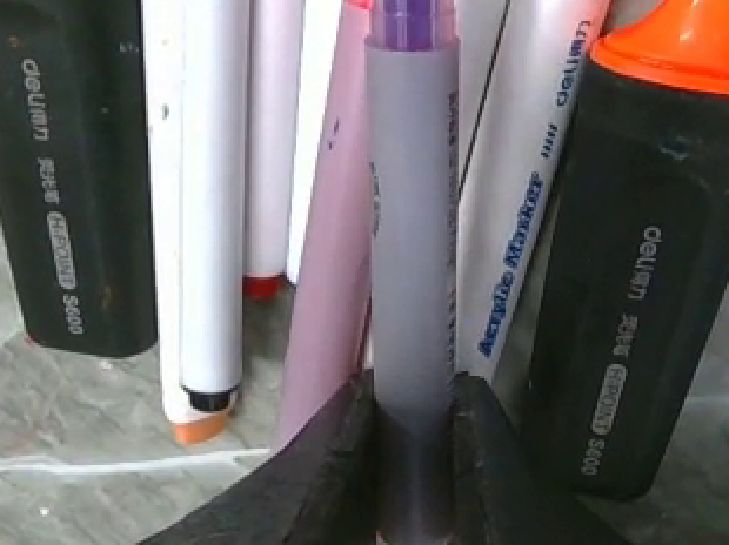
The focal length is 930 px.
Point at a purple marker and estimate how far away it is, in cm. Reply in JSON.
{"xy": [412, 34], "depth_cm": 10.5}
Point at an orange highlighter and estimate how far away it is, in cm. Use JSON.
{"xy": [683, 92], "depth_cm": 11.8}
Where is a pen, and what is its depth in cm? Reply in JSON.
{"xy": [212, 123], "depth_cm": 13.2}
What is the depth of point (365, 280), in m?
0.140
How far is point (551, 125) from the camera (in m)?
0.128
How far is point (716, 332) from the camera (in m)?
0.151
